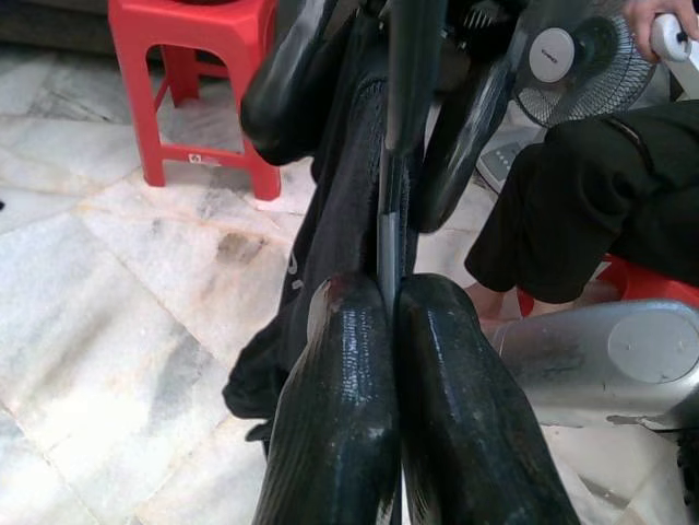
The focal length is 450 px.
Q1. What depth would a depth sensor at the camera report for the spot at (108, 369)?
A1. Close to 32.9 inches.

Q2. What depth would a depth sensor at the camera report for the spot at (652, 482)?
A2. Close to 35.1 inches.

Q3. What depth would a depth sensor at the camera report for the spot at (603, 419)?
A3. Close to 13.5 inches.

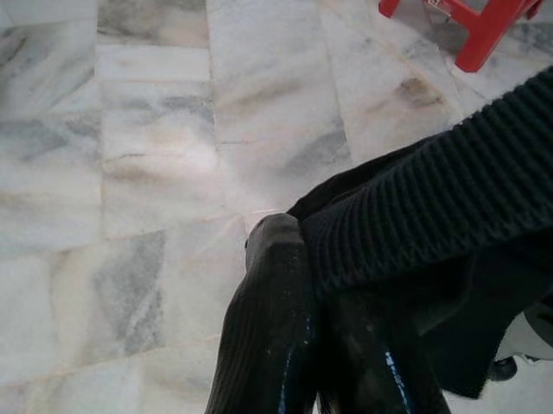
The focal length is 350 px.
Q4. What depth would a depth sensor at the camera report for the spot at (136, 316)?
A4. Close to 27.3 inches.

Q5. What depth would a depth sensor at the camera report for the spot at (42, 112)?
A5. Close to 33.4 inches.

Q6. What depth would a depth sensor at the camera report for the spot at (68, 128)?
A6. Close to 32.8 inches.

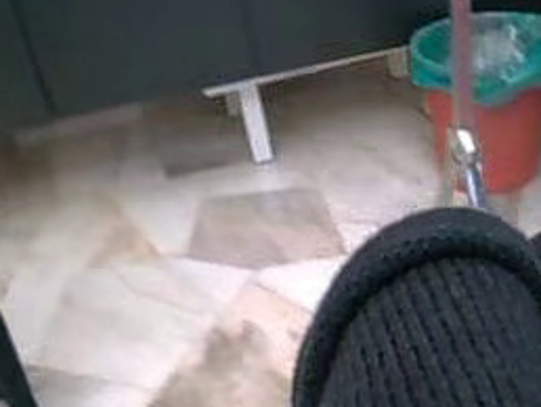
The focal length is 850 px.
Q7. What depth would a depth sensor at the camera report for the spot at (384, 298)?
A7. Close to 2.8 inches.

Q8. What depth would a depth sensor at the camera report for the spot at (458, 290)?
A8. Close to 2.7 inches.

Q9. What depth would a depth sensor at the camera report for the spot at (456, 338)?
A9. Close to 2.5 inches.

